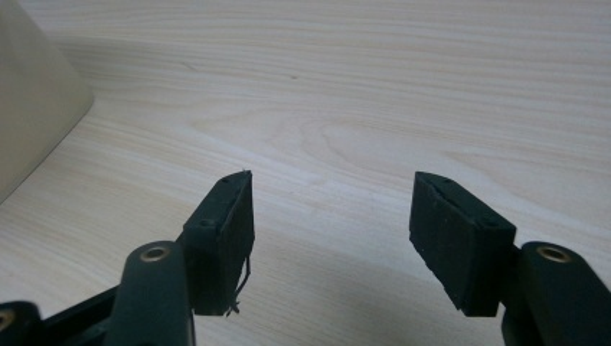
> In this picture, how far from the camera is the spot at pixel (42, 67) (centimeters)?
Looks like 20.0 centimeters.
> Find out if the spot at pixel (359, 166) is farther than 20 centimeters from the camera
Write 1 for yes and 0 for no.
0
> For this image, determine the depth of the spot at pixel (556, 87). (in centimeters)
I'd say 18.1 centimeters.
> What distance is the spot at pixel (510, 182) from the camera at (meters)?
Estimated at 0.152 meters.
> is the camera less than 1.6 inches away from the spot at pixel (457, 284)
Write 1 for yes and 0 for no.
0
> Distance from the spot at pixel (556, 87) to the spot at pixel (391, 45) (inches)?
About 4.1 inches.
